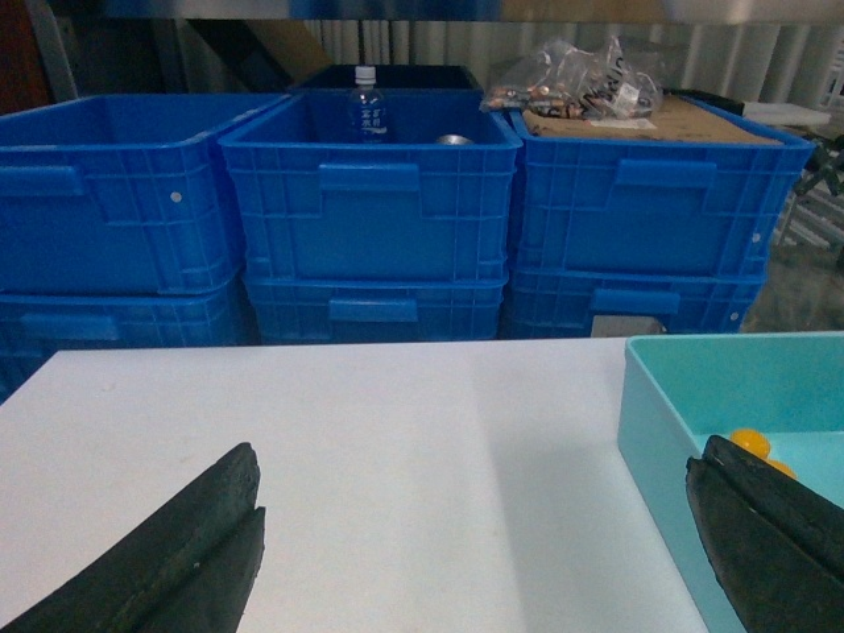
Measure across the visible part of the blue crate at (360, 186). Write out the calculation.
True size ≈ 28.6 cm
Edge pixels: (236, 186), (509, 186)
Apparent size = 509 − 236 = 273 px
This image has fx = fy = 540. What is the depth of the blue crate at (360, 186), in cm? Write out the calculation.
Depth = focal length × true size ÷ apparent size = 540 × 28.6 ÷ 273 = 56.6 cm
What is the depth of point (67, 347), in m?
0.609
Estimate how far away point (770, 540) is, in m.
0.081
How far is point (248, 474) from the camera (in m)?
0.095
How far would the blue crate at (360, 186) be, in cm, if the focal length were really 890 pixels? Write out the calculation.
Depth = focal length × true size ÷ apparent size = 890 × 28.6 ÷ 273 = 93.2 cm
